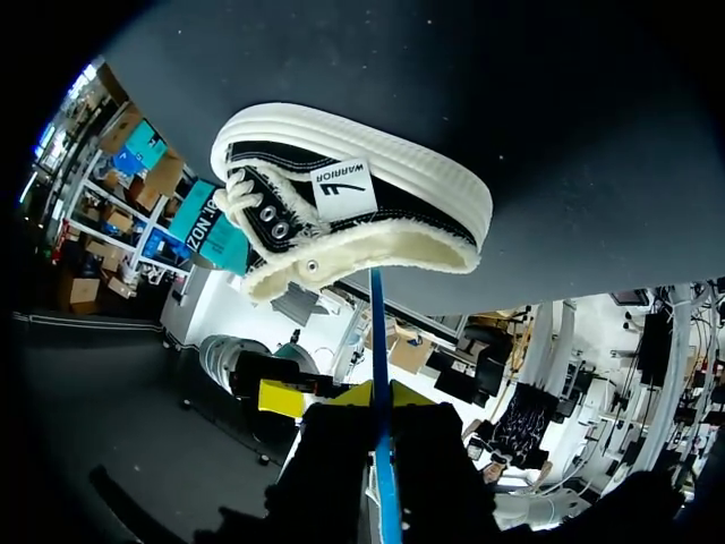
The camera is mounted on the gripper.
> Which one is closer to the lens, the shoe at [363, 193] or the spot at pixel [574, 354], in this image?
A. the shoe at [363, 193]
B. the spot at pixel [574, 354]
A.
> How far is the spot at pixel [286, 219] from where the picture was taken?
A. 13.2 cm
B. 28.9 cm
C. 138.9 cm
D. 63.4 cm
A.
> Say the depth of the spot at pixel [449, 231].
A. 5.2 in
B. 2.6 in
A.
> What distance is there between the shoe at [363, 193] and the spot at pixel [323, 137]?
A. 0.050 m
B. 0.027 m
A.
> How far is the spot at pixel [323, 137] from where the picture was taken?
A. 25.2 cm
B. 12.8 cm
B.
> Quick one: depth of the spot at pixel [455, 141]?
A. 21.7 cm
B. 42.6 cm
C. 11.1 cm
C.
